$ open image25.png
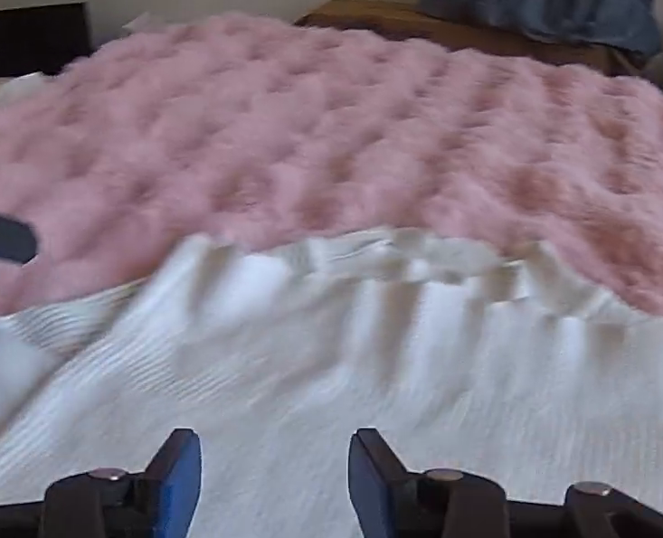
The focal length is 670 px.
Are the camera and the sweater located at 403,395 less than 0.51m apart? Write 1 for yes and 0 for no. 1
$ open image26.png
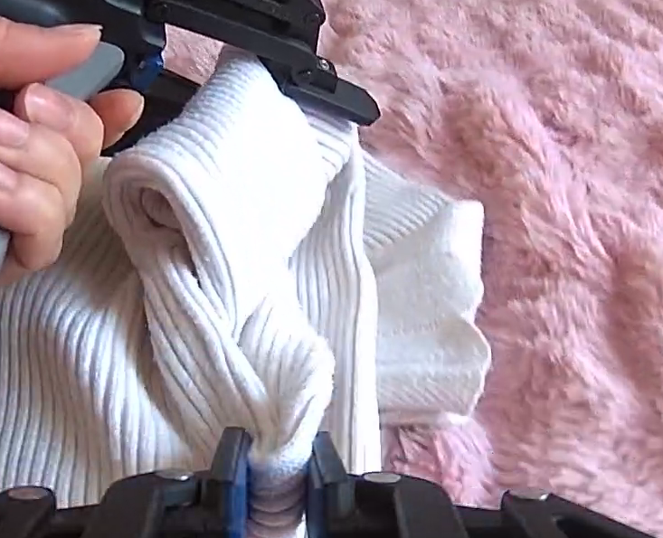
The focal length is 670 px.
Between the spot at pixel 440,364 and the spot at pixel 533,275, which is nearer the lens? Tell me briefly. Looks like the spot at pixel 440,364.
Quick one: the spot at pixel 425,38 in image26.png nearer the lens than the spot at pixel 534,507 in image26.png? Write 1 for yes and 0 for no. 0
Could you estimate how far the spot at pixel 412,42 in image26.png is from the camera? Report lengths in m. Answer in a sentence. The depth is 0.520m.
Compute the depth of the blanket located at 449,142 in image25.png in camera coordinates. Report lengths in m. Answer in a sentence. The camera is 0.541m from the blanket located at 449,142 in image25.png.
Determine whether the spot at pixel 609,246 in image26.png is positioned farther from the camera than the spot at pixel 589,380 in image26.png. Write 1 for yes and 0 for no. 1
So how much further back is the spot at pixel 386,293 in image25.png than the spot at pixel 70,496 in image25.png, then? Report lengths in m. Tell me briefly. Roughly 0.275m.
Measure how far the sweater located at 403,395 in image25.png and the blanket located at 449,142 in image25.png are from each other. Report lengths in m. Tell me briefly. Approximately 0.296m.
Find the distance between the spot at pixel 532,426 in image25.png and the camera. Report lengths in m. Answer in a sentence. I'd estimate 0.280m.
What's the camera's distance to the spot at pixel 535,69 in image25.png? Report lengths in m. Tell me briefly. Depth: 0.744m.
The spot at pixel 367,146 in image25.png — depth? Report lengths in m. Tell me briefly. Looks like 0.529m.
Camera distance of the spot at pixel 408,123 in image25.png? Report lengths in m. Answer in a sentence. The spot at pixel 408,123 in image25.png sits about 0.580m away.
